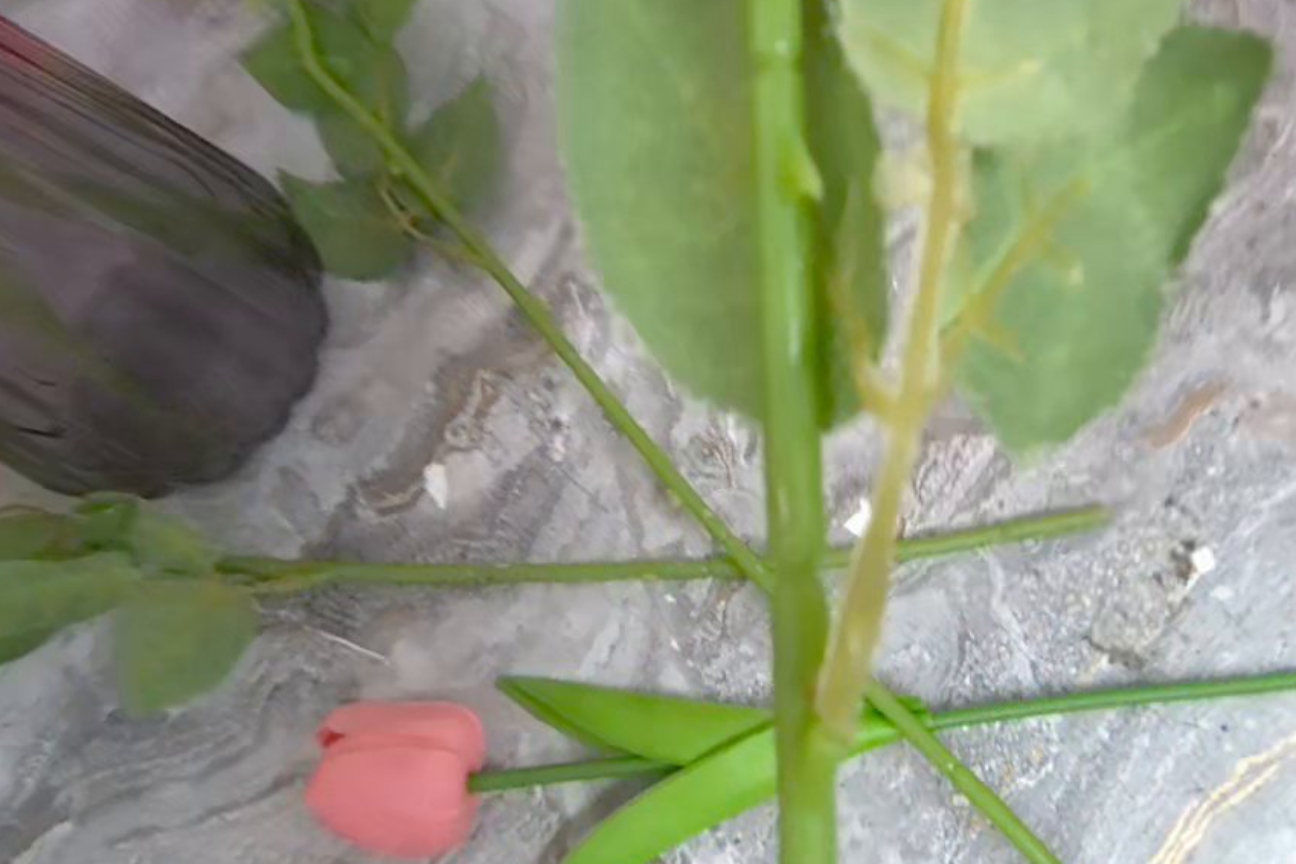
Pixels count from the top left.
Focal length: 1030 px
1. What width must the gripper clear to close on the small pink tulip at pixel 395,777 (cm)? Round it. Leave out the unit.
4
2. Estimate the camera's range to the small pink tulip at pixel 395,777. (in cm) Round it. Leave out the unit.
26
